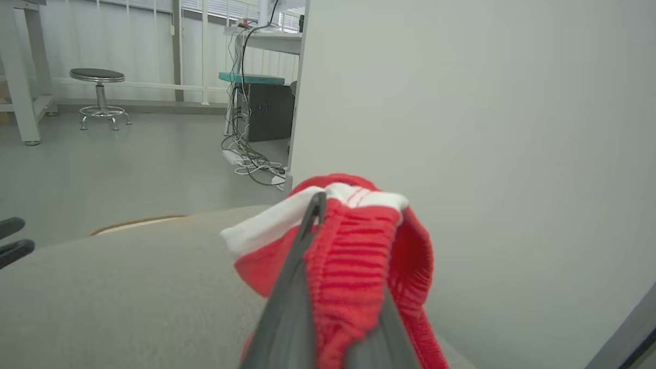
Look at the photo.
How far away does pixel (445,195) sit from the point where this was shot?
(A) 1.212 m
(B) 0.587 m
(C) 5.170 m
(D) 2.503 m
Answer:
(B)
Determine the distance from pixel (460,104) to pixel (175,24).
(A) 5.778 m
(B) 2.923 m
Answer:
(B)
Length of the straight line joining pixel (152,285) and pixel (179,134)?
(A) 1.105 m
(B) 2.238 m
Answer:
(B)
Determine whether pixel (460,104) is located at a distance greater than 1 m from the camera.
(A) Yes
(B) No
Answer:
(B)
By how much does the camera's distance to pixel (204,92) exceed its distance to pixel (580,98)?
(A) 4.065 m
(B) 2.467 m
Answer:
(B)
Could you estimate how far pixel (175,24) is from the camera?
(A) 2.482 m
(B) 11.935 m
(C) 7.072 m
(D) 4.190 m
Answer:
(A)
